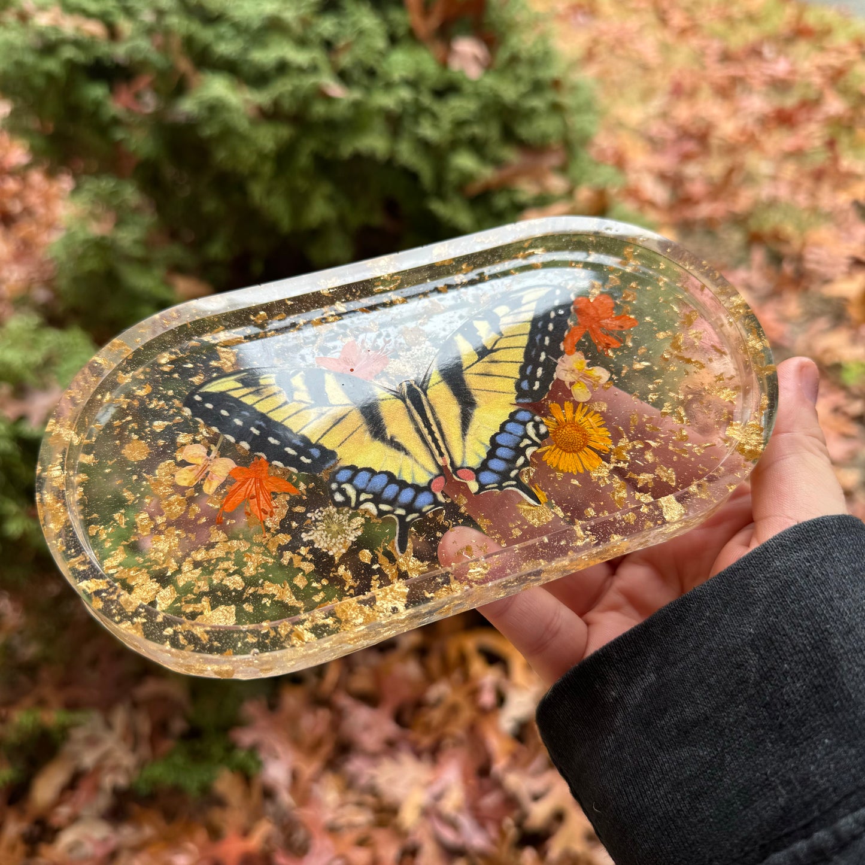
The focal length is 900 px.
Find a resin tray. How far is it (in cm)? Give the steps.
Pixel: (396, 441)
Opposite edges: (48, 534), (765, 342)
Size in the image = sqrt((765 - 48)^2 + (534 - 342)^2) = 742 px
True size: about 19.5 cm
Distance = focal length * true size / size in the image = 900 * 19.5 / 742 = 23.7 cm
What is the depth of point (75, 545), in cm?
22.4
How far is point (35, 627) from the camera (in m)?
0.276
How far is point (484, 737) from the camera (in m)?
0.292
